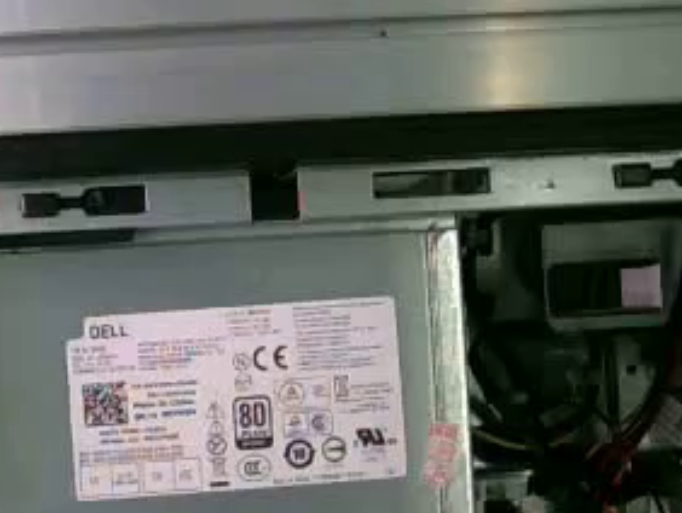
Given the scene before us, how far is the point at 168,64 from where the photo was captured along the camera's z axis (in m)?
0.381

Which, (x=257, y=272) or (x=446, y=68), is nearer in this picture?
(x=257, y=272)

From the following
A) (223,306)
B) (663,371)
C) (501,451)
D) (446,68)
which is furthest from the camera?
(446,68)

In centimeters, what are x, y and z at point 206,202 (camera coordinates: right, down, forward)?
(-3.0, -1.2, 21.3)

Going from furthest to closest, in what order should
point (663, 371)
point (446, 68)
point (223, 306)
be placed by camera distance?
1. point (446, 68)
2. point (663, 371)
3. point (223, 306)

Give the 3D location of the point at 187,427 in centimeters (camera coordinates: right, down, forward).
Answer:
(-3.6, 3.9, 21.8)

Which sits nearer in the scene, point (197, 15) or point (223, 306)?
point (223, 306)

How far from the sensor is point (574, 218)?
0.235 meters

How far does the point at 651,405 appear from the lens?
0.338 metres

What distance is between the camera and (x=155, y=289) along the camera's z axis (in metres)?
0.218

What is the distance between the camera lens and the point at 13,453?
0.211 m

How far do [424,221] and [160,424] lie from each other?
77 mm

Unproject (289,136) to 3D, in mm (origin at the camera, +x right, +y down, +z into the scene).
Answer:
(-12, -27, 215)

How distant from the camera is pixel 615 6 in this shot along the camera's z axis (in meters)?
0.414

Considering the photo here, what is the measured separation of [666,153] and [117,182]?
12.5 centimetres

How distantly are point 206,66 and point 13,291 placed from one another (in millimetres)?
192

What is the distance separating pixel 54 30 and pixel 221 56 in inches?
2.67

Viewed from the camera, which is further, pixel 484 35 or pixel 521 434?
pixel 484 35

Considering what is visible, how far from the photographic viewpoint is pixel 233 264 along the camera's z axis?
0.222 m

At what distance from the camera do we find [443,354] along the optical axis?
0.229m

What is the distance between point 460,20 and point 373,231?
0.659 ft

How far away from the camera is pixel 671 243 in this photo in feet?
0.795

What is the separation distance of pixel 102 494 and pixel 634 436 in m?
0.194
